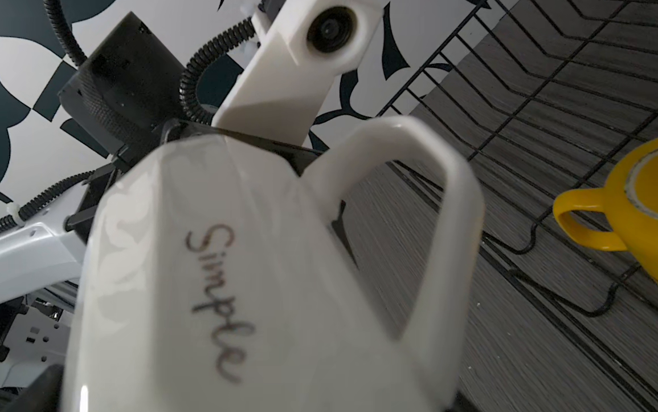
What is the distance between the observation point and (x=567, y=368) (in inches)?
14.53

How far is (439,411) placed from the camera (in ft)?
0.240

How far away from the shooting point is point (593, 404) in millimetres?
350

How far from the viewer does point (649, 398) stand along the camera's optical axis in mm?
334

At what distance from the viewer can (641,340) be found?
0.349 m

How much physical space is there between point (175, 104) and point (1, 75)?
0.459 m

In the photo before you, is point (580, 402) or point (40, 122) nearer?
point (580, 402)

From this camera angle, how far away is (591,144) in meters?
0.434

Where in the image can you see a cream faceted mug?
[248,320]

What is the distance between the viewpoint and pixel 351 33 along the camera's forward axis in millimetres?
155

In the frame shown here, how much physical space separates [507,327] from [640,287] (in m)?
0.099

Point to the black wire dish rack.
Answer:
(545, 54)

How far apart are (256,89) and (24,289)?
0.922 ft

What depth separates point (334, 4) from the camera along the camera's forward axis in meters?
0.142

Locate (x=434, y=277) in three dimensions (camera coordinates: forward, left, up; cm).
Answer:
(8.6, -2.0, -1.3)

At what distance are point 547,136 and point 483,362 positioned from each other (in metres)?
0.230

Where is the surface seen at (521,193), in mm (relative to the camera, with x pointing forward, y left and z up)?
(454, -191, 15)

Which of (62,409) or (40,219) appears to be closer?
(62,409)

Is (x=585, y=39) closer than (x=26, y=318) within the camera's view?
No
